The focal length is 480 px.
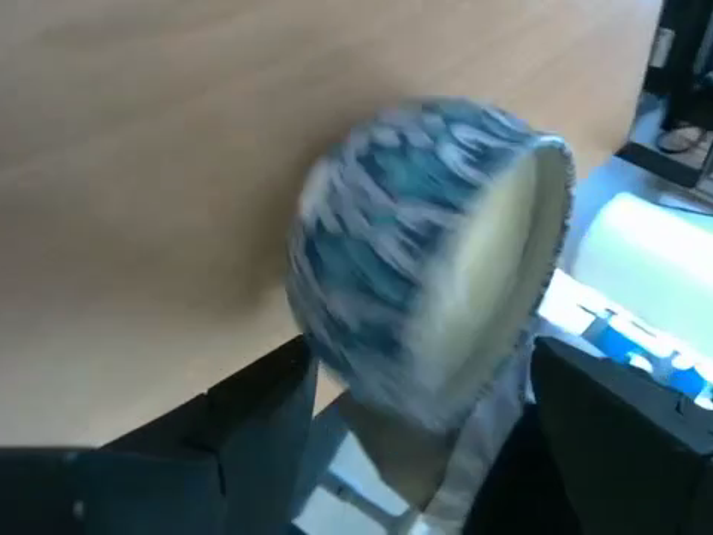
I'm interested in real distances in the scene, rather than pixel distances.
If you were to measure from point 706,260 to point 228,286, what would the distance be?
137.10 inches

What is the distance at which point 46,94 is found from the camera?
63 mm

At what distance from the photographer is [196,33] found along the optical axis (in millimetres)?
70

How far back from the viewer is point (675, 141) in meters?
0.628

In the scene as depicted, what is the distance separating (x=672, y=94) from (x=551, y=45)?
1.937ft

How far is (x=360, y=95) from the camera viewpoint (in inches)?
3.70

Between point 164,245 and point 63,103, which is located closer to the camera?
point 63,103

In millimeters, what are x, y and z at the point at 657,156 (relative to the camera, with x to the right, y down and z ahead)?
(118, -43, 182)

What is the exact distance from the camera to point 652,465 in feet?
0.208

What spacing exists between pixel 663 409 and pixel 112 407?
9.8 centimetres

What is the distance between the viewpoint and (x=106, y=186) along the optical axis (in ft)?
0.241

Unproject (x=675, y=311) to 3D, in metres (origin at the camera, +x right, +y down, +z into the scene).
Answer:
(2.002, 0.275, 2.905)

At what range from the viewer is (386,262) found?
0.079m

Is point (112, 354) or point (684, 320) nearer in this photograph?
point (112, 354)

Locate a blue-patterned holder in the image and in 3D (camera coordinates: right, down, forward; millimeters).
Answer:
(418, 268), at (10, 0, 77)

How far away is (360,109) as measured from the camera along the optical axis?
9.6 centimetres

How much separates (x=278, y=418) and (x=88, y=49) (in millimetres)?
59
